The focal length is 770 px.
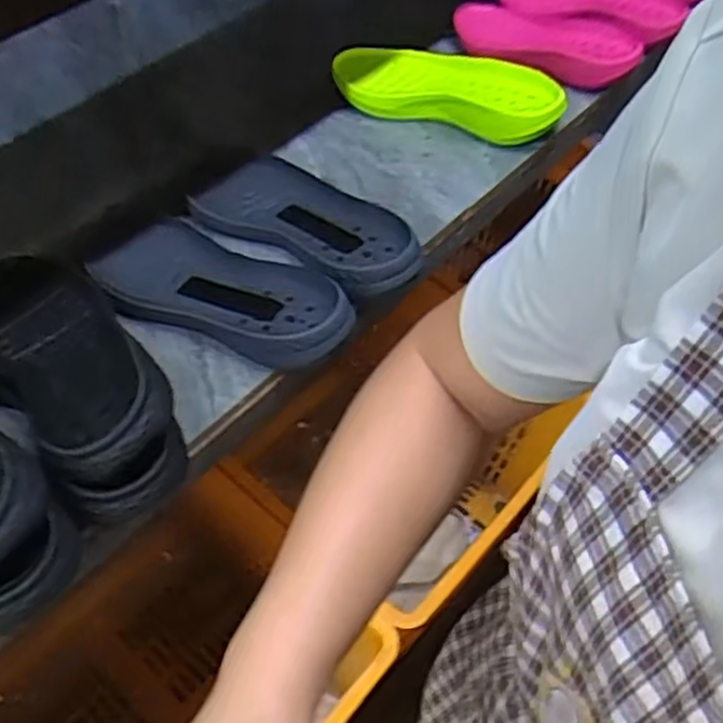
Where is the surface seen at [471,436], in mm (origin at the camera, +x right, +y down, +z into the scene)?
(58, 40, 412)

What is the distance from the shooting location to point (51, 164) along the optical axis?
3.081 ft

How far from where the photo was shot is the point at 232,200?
772mm

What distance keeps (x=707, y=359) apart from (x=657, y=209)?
56 millimetres

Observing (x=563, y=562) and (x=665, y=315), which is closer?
(x=665, y=315)

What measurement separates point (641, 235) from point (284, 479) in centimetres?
122.9

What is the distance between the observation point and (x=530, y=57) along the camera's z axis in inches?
34.46

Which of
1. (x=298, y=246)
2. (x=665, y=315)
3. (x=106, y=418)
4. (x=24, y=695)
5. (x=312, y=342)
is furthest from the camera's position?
(x=24, y=695)

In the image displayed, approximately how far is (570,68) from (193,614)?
3.410ft

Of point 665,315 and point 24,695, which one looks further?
point 24,695

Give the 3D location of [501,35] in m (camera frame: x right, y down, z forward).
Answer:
(0.168, -0.392, 0.927)

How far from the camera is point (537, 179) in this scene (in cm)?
80.5

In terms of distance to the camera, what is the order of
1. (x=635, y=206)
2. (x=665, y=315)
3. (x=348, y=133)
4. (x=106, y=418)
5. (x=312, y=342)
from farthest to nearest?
(x=348, y=133)
(x=312, y=342)
(x=106, y=418)
(x=635, y=206)
(x=665, y=315)

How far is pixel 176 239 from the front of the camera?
0.735 m

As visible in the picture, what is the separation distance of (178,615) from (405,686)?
1.344ft

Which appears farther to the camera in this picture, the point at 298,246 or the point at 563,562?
the point at 298,246

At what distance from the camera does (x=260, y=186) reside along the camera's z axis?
77.6cm

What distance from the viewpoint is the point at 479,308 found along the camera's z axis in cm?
36.3

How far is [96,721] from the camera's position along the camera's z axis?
1.206 m

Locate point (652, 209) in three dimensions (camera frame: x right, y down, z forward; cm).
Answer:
(9.9, -5.2, 26.3)

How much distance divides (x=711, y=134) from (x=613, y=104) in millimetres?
676

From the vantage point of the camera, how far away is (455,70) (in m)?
0.838

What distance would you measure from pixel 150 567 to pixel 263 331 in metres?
0.926
